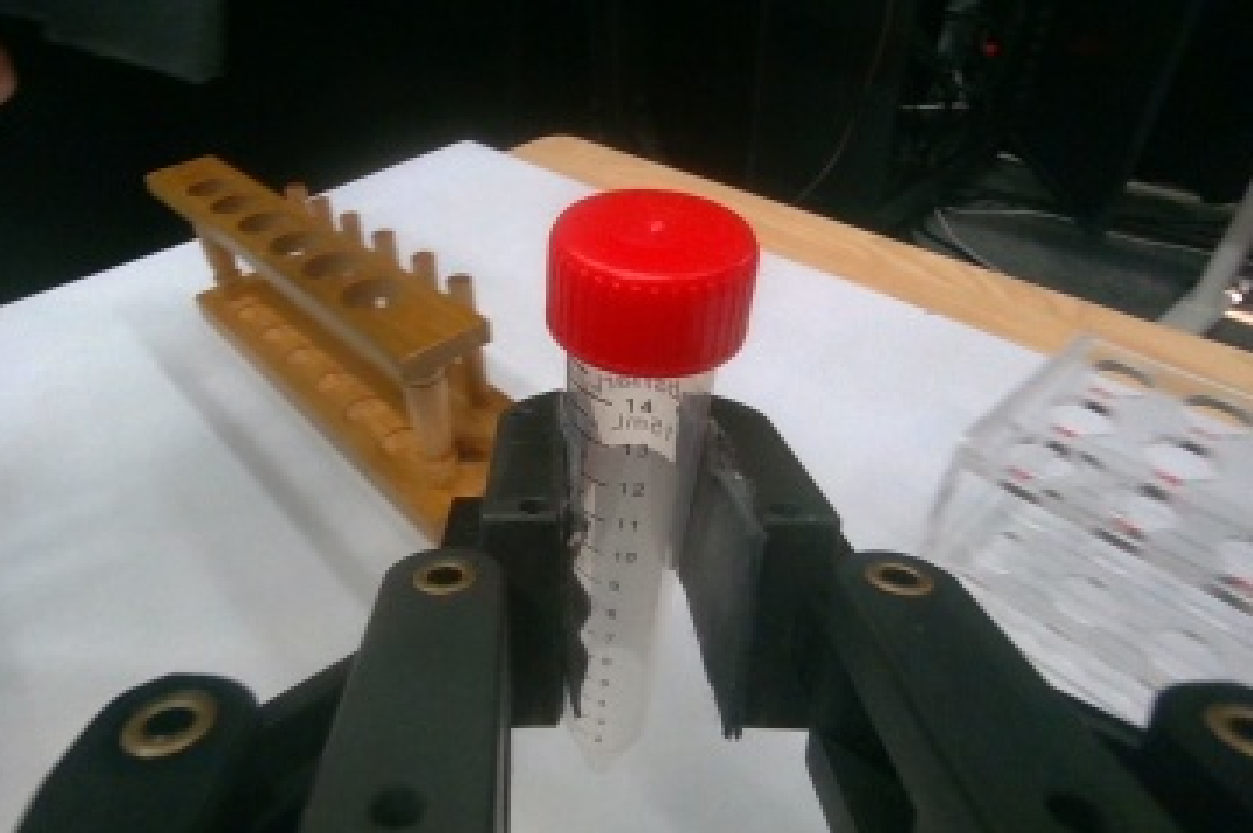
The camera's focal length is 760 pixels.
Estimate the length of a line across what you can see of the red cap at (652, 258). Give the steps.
True size ≈ 1.6 cm
Endpoints: (652, 190), (652, 376)
Apparent size = 376 - 190 = 186 px
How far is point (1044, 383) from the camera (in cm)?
22.4
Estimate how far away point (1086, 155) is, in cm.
146.9
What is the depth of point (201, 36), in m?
0.175
